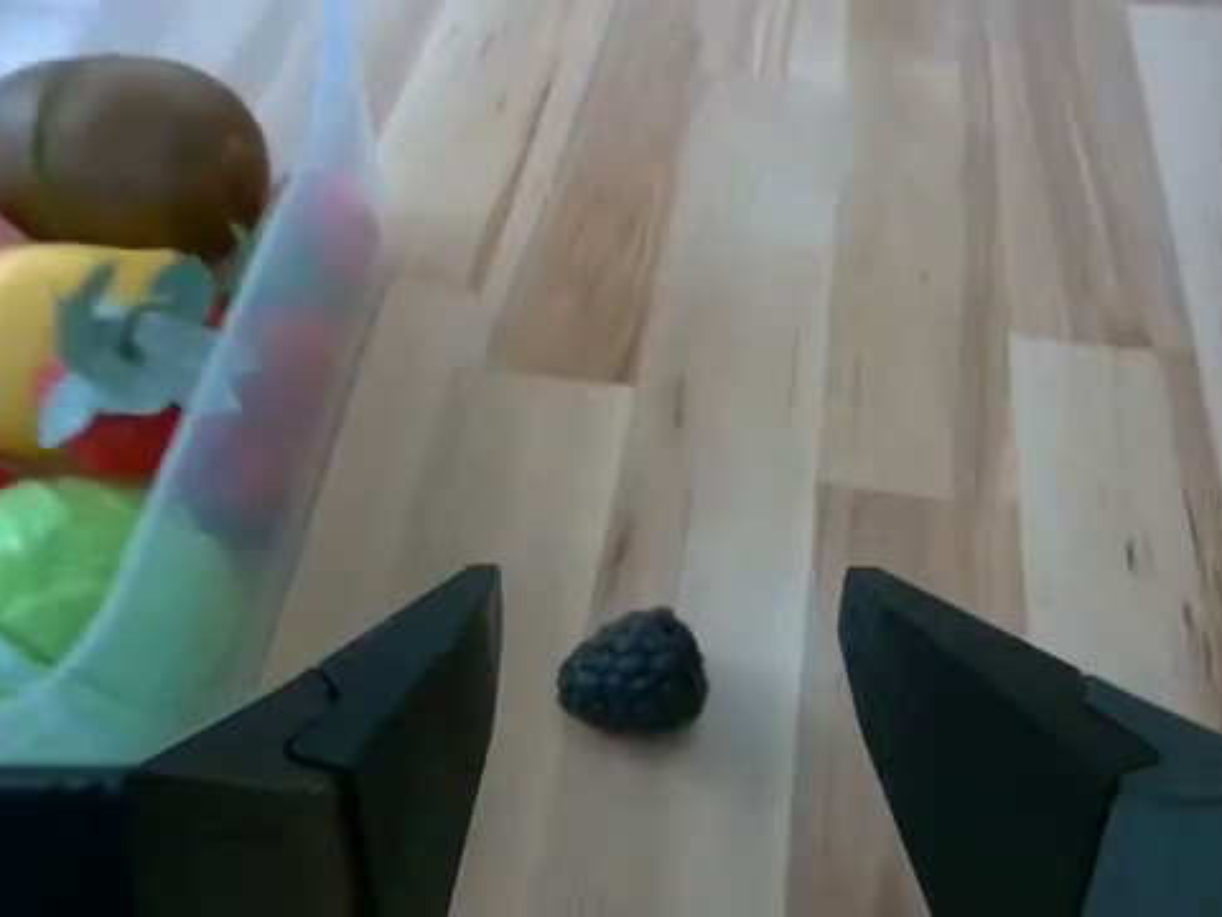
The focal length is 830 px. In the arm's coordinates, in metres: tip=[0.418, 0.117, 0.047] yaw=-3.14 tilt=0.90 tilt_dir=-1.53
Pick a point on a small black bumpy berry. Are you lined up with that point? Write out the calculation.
Small black bumpy berry: pixel (635, 686)
Where the gripper would land, going straight down: (686, 697)
Error right in the picture ~ -0.009 m
Error up in the picture ~ 0.001 m
Picture right, in the arm's axes = (cos(yaw), sin(yaw)) = (cos(-3.14), sin(-3.14)) = (-1.000, -0.002)
Picture up, in the arm's axes = (-sin(yaw), cos(yaw)) = (0.002, -1.000)
Move = error right * picture right + error up * picture up = -0.009 * (-1.000, -0.002) + 0.001 * (0.002, -1.000) = (0.009, -0.001) m
Target = tip + move = (0.418, 0.117) + (0.009, -0.001) = (0.427, 0.116) m
Distance to move = sqrt(0.009**2 + (-0.001)**2) = 0.009 m
Lined up (within 0.02 m)? 0.009 < 0.02, so yes
